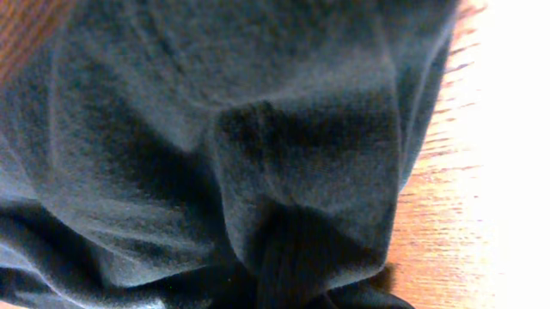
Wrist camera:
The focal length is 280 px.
Query: how far away is the surface at (x=513, y=112) from the surface at (x=466, y=189)
Round it. Tell me briefly.
Result: About 2 centimetres.
Query: What's the z-distance of the surface at (x=497, y=235) from the camera? Round it. Tell me briefly.
Result: Somewhere near 7 centimetres.
Query: With the surface at (x=513, y=112) as zero, what's the depth of the surface at (x=442, y=224)? Round it. Tell me briefly.
Result: Depth difference is 2 centimetres.
Query: Distance of the surface at (x=425, y=228) relative to the surface at (x=522, y=281)? Round it. Tell me briefly.
Result: Around 3 centimetres, point to point.
Query: Distance of the surface at (x=442, y=224) relative to the surface at (x=497, y=235)? Round it. Tell me briefly.
Result: approx 1 centimetre
